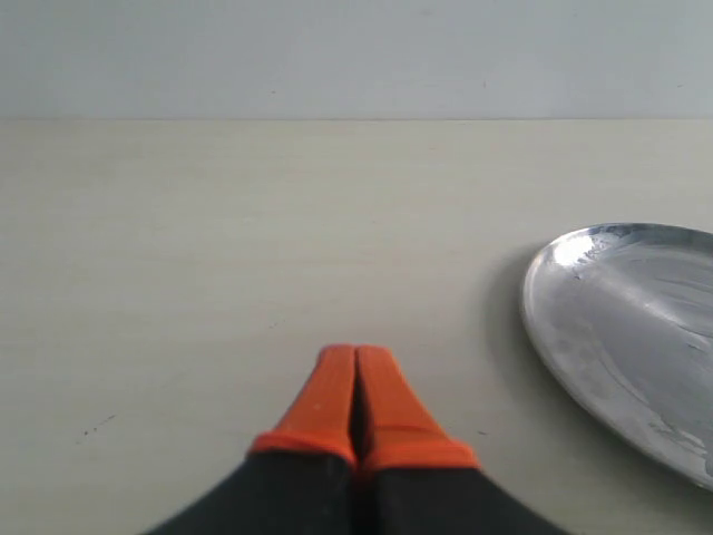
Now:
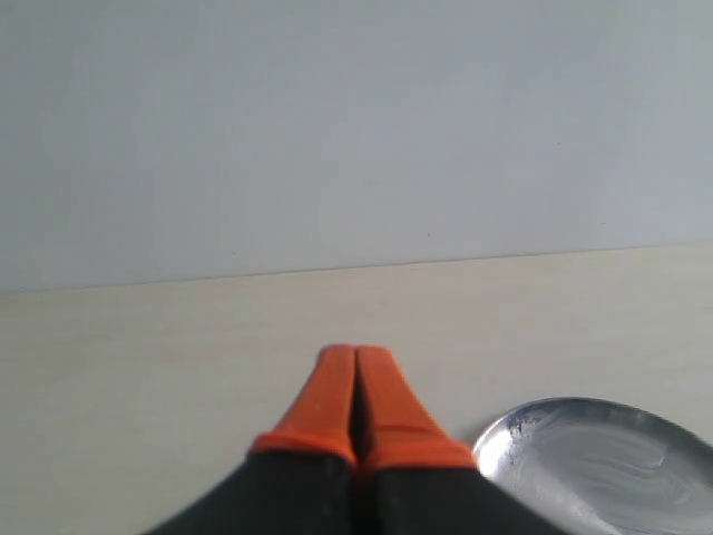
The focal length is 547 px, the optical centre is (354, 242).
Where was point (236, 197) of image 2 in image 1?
[281, 18]
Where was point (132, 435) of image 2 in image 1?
[164, 229]
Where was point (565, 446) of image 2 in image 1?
[640, 267]
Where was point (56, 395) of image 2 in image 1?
[86, 193]
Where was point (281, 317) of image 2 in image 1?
[323, 151]
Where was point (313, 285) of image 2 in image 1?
[359, 130]
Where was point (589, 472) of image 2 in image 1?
[669, 289]
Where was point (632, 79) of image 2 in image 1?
out of view
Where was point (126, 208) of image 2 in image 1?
[163, 22]
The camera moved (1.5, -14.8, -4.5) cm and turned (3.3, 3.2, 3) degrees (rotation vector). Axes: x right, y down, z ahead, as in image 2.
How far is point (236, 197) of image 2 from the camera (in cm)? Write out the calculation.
Same point in image 1: (281, 18)
Lens distortion: small
Corrected for the turn = (281, 18) rotated by (-3.3, -3.2, -3) degrees = (241, 57)
Disparity in y = 57 − 197 = -140 px
Pixels from centre = 57 − 242 = -185 px
Depth = (focal length × move down − pixels from centre × move ahead) / disparity = (547 × (-14.8) − (-185) × (-4.5)) / (-140) = (-8095.6 − 832.5) / (-140) = -8928.1 / (-140) = 63.8 cm
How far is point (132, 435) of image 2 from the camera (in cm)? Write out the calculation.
Same point in image 1: (164, 229)
Lens distortion: small
Corrected for the turn = (164, 229) rotated by (-3.3, -3.2, -3) degrees = (129, 272)
Disparity in y = 272 − 435 = -163 px
Pixels from centre = 272 − 242 = 30 px
Depth = (focal length × move down − pixels from centre × move ahead) / disparity = (547 × (-14.8) − 30 × (-4.5)) / (-163) = (-8095.6 − (-135)) / (-163) = -7960.6 / (-163) = 48.8 cm
